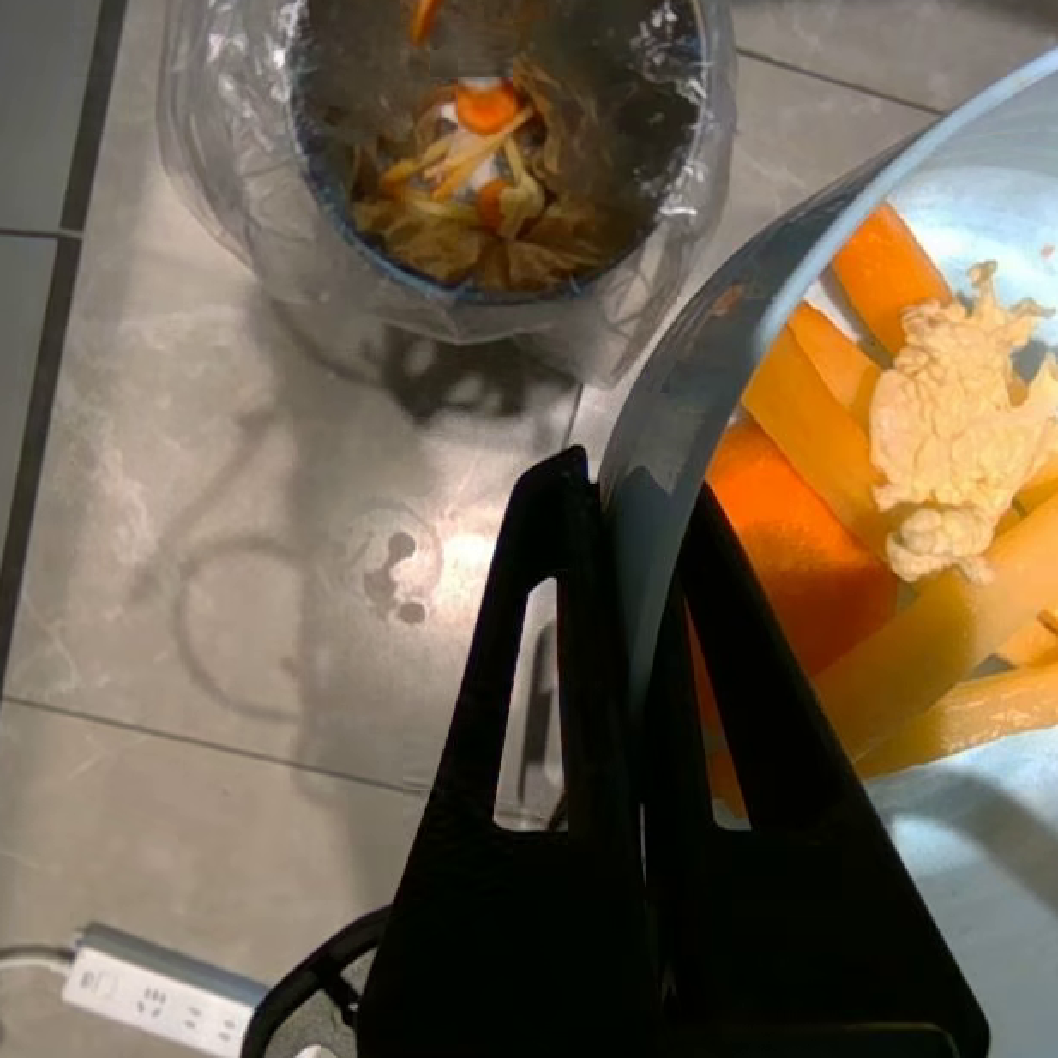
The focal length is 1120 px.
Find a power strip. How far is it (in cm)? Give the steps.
Pixel: (136, 981)
Opposite edges: (147, 1031), (176, 953)
Apparent size = √((176 - 147)² + (1031 - 953)²) = 83 px
True size ≈ 6.6 cm
Distance = focal length · true size / apparent size = 1120 · 6.6 / 83 = 89.1 cm
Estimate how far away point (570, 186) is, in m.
0.629
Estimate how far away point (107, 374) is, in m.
0.789
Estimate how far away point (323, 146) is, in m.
0.504
